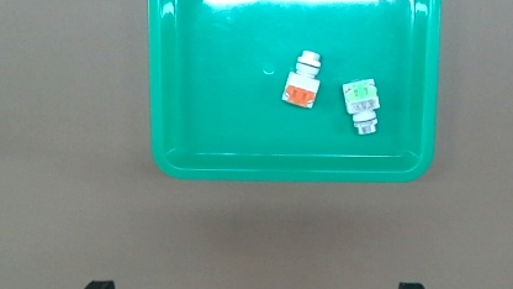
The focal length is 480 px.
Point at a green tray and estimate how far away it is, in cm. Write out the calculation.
Position in the image: (233, 15)
Edge pixels: (151, 66), (437, 66)
Apparent size = 437 - 151 = 286 px
Real size ≈ 32.9 cm
Distance from the camera = focal length × real size / apparent size = 480 × 32.9 / 286 = 55.2 cm
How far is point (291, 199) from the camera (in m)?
0.596
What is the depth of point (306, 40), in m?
0.571
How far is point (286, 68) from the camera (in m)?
0.575
